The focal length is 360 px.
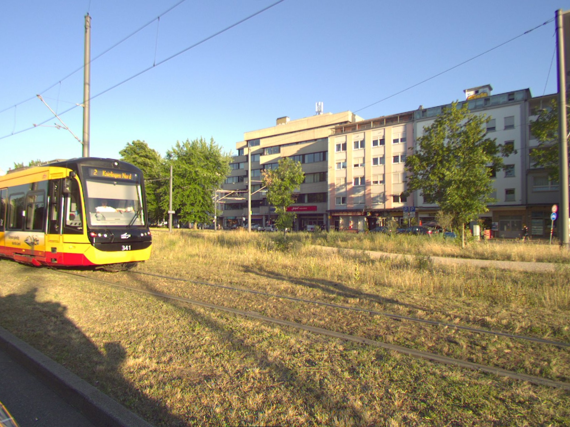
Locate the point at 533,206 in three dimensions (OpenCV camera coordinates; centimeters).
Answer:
(2963, -77, 4486)

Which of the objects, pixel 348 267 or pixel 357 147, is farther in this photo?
pixel 357 147

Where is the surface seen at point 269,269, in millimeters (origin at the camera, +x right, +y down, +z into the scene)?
(-515, 1744, 11467)

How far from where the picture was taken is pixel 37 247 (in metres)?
10.4

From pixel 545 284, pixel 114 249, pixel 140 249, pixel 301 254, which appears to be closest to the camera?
pixel 545 284

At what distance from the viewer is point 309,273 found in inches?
430

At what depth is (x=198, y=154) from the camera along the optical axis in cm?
5965

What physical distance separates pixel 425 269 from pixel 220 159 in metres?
53.8

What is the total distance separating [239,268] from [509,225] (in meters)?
45.7

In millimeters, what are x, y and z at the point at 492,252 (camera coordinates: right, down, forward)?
(8736, 1594, 15689)

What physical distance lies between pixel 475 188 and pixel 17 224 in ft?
63.3

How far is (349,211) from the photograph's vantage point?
5825 cm

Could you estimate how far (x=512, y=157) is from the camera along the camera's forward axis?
46177 mm

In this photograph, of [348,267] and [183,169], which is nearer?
[348,267]

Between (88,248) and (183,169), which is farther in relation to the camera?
(183,169)

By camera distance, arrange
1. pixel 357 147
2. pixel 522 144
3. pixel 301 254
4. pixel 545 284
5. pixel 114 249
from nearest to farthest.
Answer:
pixel 545 284 → pixel 114 249 → pixel 301 254 → pixel 522 144 → pixel 357 147

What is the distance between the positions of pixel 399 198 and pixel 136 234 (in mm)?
48964

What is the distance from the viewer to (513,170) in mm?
50674

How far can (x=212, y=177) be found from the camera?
5743 cm

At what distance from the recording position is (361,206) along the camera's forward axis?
58251 mm

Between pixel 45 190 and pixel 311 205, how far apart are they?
61482mm

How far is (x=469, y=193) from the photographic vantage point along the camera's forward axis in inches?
685

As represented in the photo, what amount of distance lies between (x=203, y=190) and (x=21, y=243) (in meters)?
50.7
